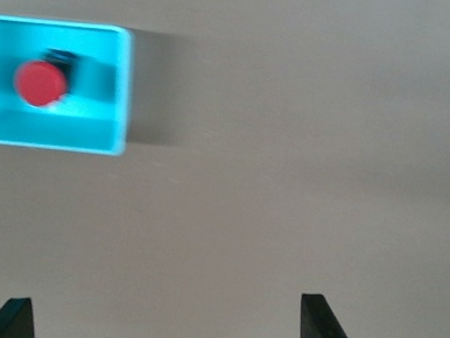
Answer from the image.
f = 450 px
> what depth is the red button at
I'd estimate 36 cm.
> For my lab report, what is the width of the red button?
Just about 4 cm.
